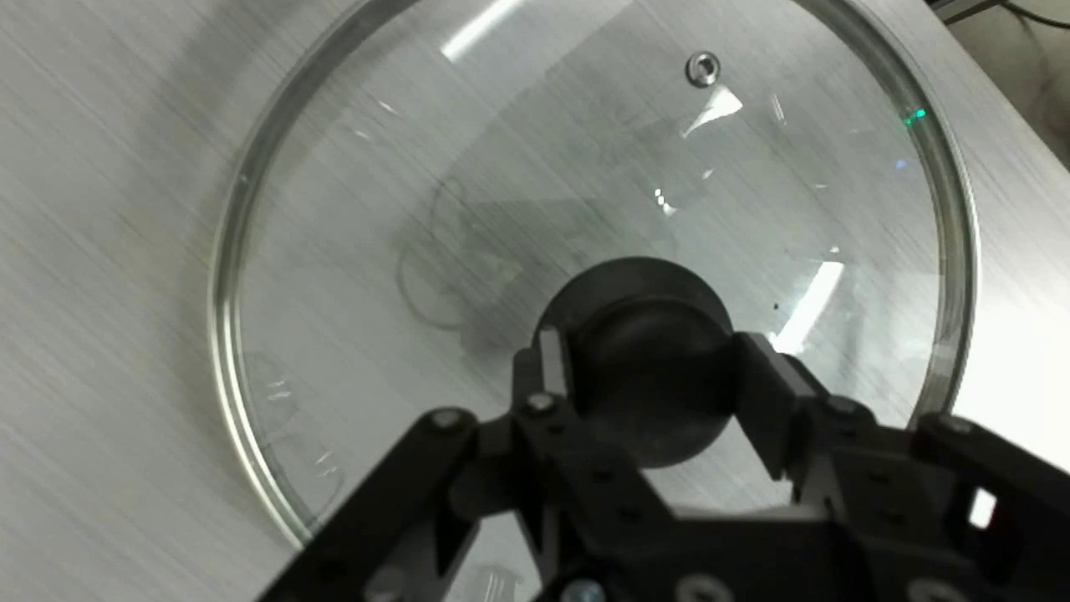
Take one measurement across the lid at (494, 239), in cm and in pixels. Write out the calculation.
Real size ≈ 24.1 cm
Opposite edges: (211, 294), (957, 151)
Size in pixels = √((957 - 211)² + (294 - 151)²) = 760 px
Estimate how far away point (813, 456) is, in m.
0.118
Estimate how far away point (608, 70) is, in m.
0.223
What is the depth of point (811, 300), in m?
0.237
